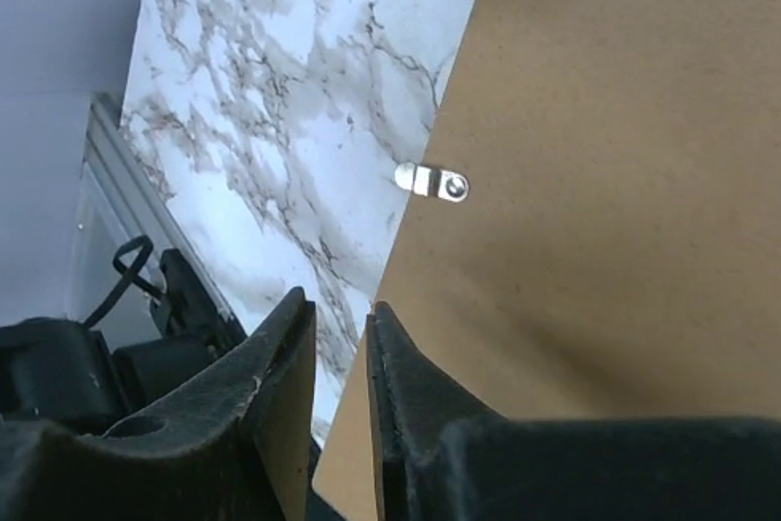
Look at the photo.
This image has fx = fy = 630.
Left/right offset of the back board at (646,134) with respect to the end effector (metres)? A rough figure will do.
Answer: Right 0.06 m
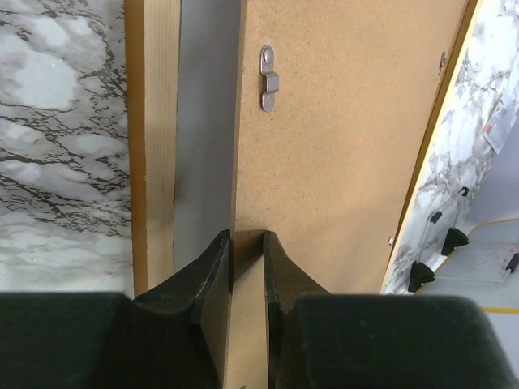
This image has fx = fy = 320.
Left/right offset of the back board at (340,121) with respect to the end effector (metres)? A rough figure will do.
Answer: Right 0.05 m
